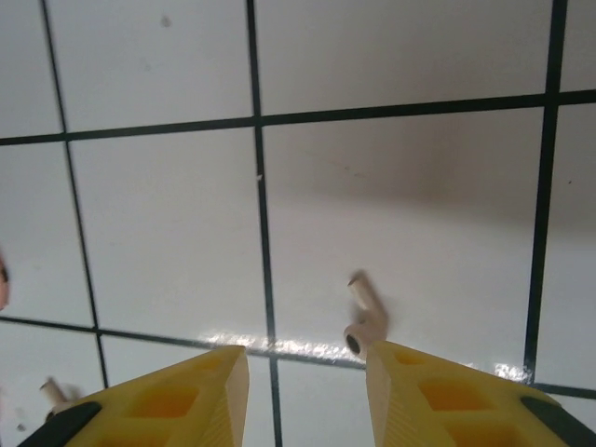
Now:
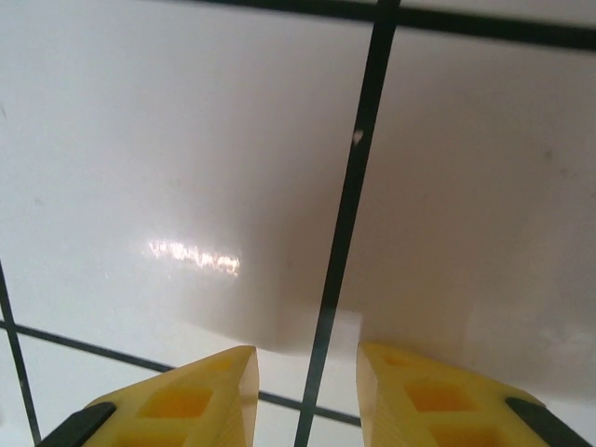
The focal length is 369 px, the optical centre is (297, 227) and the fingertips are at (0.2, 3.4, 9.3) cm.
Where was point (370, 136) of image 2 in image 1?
[264, 177]
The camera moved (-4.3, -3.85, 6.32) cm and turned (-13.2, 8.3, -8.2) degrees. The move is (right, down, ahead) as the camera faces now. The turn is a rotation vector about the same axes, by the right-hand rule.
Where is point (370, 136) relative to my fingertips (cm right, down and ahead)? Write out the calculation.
Same point in image 1: (264, 177)
Lens distortion: small
With the camera's turn undone = (264, 177) rotated by (13.2, -8.3, 8.2) degrees = (220, 75)
Shift in x = 220 - 370 = -150 px
Pixels from centre = 220 - 297 = -77 px
Depth = (focal length * move right - pixels from centre * move ahead) / shift = (369 * (-4.3) - (-77) * 6.32) / (-150) = (-1586.7 - (-486.64)) / (-150) = -1100.06 / (-150) = 7.3 cm
Right of the camera = (x - centre x) * depth / focal length = (370 - 297) * 7.3 / 369 = 1.4 cm
Down from the camera = (y - centre y) * depth / focal length = (136 - 227) * 7.3 / 369 = -1.8 cm
From the fingertips = (right, down, depth) - fingertips = (1.4, -1.8, 7.3) - (0.2, 3.4, 9.3) = (1.2, -5.2, -2.0) cm
Between the fingers? no
